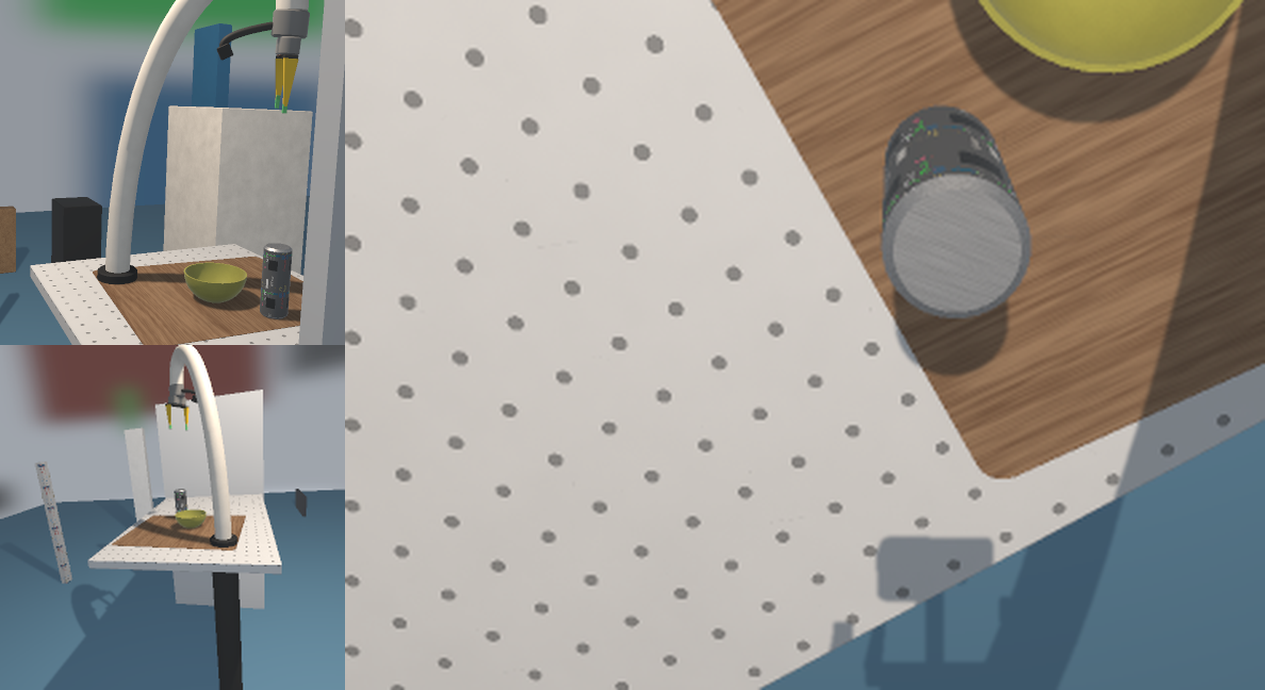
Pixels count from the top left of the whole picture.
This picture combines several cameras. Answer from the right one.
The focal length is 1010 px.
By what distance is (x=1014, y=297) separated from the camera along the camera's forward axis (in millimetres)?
498

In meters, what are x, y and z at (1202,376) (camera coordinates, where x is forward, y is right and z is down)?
(0.506, 0.209, 0.016)

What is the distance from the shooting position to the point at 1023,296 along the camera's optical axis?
0.497m

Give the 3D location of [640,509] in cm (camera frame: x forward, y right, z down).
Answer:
(56.5, -8.5, 8.9)

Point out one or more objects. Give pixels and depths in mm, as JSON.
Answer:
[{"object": "can", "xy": [950, 214], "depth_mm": 347}]

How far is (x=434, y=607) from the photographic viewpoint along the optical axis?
60.1 centimetres

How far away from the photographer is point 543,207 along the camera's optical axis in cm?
50.2

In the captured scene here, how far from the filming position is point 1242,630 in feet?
4.932

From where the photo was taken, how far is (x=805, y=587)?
0.578 meters

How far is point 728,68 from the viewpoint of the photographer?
468 millimetres

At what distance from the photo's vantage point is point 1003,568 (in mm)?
1487
